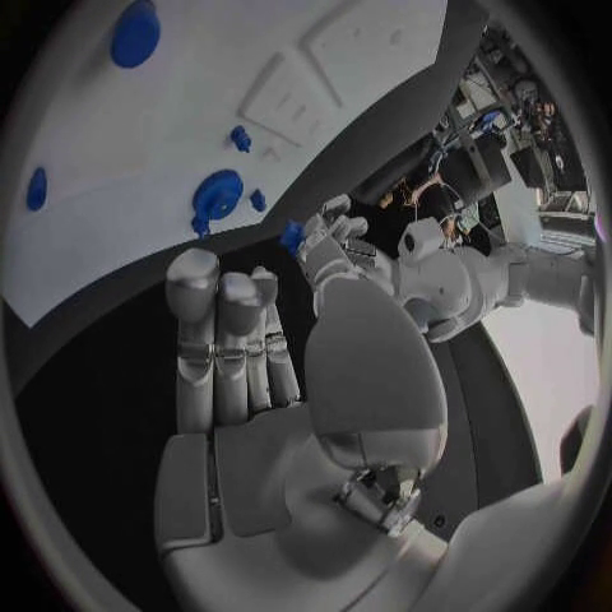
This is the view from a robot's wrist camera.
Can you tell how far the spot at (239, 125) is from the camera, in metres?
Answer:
0.112
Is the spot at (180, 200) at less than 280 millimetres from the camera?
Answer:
Yes
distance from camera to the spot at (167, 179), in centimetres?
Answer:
10.5
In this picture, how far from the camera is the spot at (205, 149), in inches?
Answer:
4.4
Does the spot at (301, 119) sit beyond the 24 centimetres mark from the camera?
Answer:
No
